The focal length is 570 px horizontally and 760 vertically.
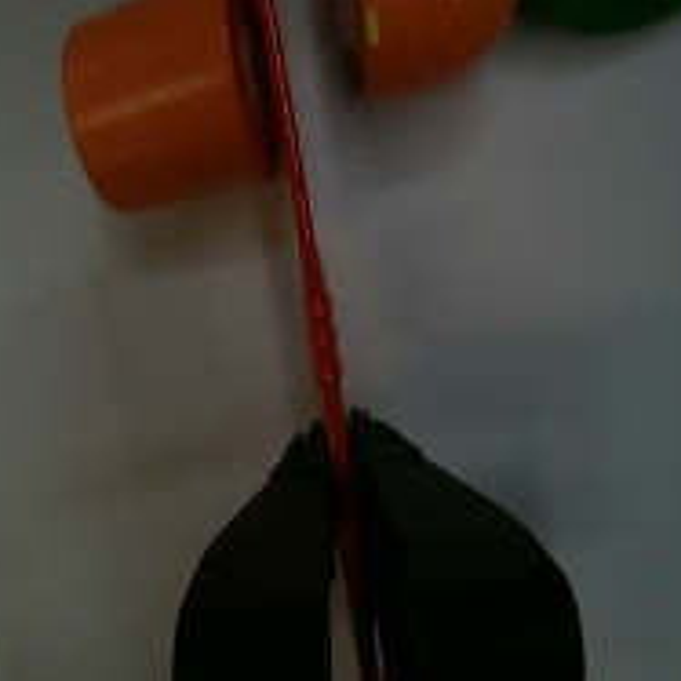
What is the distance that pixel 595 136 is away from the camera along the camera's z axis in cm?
13.8

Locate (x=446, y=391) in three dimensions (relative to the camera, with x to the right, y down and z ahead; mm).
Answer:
(27, 10, 148)

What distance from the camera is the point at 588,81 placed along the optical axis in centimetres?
14.0

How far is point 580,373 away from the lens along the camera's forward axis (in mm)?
142

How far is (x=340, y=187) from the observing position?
5.63 inches

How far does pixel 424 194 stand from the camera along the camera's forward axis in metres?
0.144

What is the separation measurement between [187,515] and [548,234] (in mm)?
109

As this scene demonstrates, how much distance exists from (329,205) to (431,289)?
0.030 m

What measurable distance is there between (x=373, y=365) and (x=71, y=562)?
0.097 meters

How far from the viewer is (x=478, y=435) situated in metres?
0.149

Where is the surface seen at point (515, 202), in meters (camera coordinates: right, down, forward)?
(0.042, -0.025, 0.140)

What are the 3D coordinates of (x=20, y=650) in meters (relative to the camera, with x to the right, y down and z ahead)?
(-0.097, 0.070, 0.165)

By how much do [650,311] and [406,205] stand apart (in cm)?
6.2

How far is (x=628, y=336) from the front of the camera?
0.462ft

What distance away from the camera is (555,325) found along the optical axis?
0.142 m

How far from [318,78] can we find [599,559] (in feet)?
0.381

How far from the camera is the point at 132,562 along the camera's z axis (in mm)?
160

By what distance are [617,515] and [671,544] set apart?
0.015 meters
